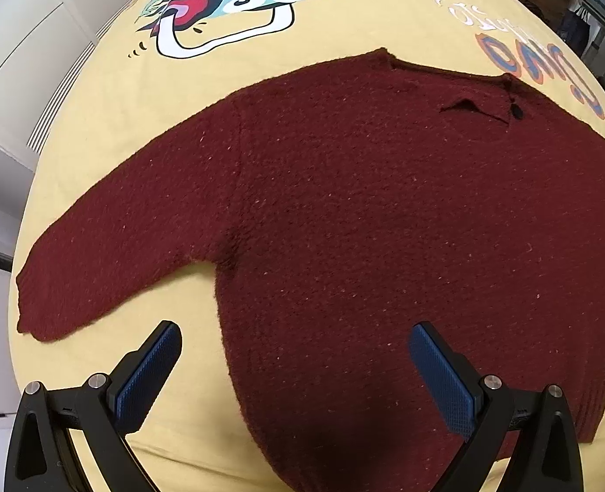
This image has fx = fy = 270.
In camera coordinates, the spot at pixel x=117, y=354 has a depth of 202 mm.
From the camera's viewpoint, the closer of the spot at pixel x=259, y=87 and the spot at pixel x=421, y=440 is the spot at pixel x=421, y=440.
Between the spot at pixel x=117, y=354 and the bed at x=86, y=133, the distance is 328 mm.
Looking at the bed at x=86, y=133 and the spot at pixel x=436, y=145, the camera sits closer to the spot at pixel x=436, y=145.
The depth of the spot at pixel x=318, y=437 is 166 mm.
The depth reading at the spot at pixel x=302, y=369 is 181 mm.
